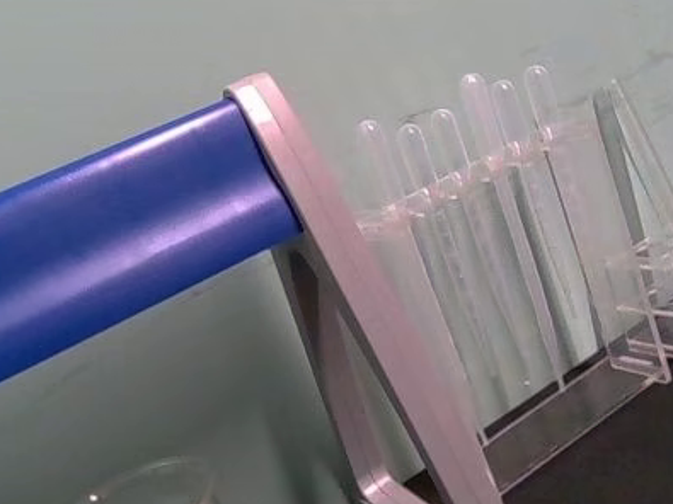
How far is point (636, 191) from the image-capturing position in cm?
61.7

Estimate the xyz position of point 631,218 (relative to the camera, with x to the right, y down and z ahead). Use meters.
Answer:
(0.260, -0.029, 0.601)

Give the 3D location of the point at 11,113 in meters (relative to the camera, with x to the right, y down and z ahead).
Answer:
(-0.204, -0.087, 0.415)

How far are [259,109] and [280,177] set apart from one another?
0.033 meters

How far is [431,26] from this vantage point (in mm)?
532

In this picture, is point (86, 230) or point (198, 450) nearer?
point (86, 230)

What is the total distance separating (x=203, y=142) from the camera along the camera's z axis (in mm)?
305

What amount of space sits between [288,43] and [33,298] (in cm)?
28.8

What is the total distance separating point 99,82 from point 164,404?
21.7 centimetres

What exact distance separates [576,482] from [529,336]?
0.142 metres

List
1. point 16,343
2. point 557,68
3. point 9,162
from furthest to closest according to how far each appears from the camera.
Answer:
point 557,68 > point 9,162 > point 16,343

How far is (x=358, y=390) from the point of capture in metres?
0.441

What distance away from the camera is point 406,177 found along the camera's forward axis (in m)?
0.513

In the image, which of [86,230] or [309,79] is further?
[309,79]

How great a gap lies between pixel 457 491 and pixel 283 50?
321 millimetres

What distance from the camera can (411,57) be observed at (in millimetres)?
527

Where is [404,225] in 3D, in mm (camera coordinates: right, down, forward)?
(46, -18, 465)

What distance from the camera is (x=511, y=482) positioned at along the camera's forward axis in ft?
1.475

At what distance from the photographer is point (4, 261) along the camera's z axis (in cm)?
27.1

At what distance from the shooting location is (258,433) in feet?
1.565

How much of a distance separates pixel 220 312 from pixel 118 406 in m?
0.091

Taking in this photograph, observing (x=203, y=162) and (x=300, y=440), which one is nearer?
(x=203, y=162)

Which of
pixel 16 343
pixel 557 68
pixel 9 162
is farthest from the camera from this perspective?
pixel 557 68
